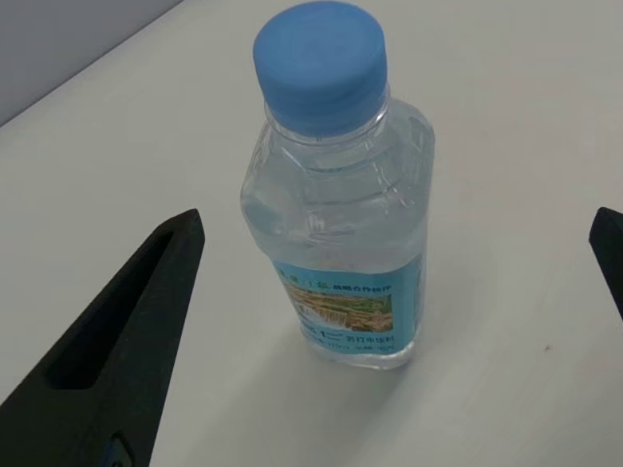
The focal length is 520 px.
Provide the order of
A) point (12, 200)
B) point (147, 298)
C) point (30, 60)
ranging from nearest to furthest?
point (147, 298), point (12, 200), point (30, 60)

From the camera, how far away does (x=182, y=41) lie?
1.379ft

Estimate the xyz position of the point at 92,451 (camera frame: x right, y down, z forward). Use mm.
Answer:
(-28, 29, 69)

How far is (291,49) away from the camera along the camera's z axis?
129 mm

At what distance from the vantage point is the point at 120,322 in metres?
0.091

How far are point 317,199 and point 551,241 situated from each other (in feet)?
0.603

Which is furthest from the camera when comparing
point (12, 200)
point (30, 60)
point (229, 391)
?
point (30, 60)

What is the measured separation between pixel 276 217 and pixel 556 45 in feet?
0.992

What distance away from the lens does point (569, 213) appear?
0.927 ft

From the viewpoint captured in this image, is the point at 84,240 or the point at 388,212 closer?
the point at 388,212

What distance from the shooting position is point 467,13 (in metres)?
0.389

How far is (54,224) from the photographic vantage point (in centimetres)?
34.1

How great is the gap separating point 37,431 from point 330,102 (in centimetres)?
9.0

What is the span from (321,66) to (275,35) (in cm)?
1.6

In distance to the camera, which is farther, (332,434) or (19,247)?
(19,247)

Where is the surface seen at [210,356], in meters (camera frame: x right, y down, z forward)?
(-0.052, 0.065, 0.275)

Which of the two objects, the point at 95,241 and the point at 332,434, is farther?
the point at 95,241

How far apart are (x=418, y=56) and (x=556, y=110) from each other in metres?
0.106

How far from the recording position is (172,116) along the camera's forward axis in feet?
1.237

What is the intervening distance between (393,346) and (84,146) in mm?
267

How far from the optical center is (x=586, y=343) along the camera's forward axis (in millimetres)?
243

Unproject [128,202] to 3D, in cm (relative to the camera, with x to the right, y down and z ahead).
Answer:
(-11.4, -1.9, 34.0)

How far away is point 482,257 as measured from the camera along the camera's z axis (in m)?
0.278
